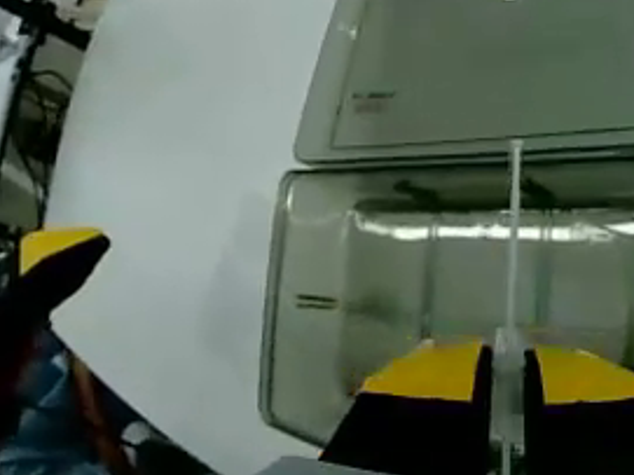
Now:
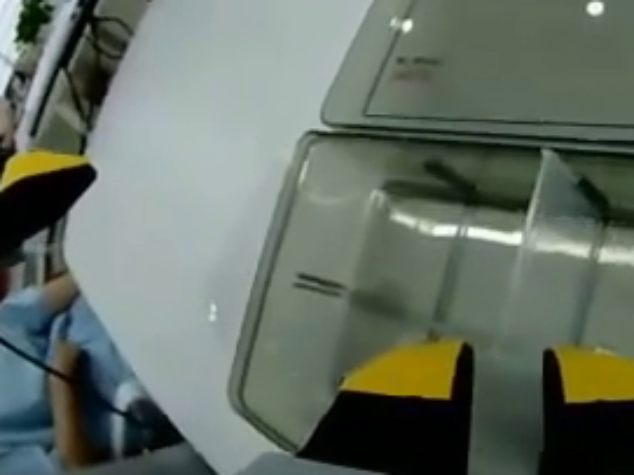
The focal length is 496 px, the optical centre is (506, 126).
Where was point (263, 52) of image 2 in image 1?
[216, 94]
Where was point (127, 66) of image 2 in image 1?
[75, 120]
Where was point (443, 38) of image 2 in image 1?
[390, 71]
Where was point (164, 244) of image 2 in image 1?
[154, 290]
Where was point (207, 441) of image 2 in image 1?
[224, 459]
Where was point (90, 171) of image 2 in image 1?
[104, 241]
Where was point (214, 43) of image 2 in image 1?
[163, 89]
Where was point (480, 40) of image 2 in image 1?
[423, 70]
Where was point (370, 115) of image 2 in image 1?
[338, 148]
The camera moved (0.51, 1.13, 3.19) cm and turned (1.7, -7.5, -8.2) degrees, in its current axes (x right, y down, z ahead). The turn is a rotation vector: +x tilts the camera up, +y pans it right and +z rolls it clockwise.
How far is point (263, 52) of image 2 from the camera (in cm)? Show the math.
Match in image 1: (216, 94)
Lens distortion: too large to triangulate
Depth ≈ 32.2 cm
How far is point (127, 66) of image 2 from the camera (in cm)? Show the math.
Match in image 1: (75, 120)
Lens distortion: too large to triangulate
Depth ≈ 53.3 cm
